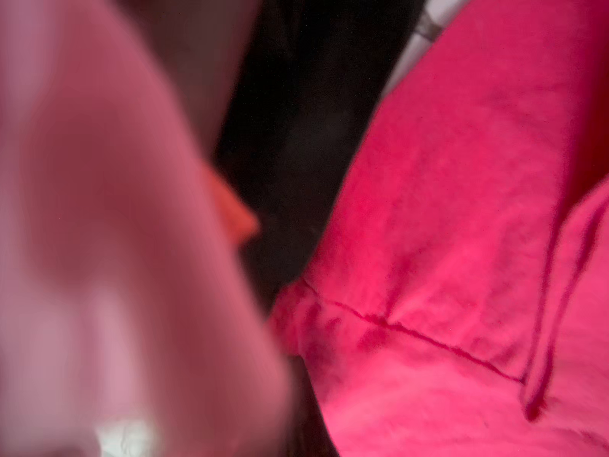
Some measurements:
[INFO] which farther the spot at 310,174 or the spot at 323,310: The spot at 323,310
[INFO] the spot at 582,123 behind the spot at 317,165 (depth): 2.6 cm
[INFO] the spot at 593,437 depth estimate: 12.2 cm
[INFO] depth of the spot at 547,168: 9.5 cm
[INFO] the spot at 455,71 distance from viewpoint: 8.9 cm
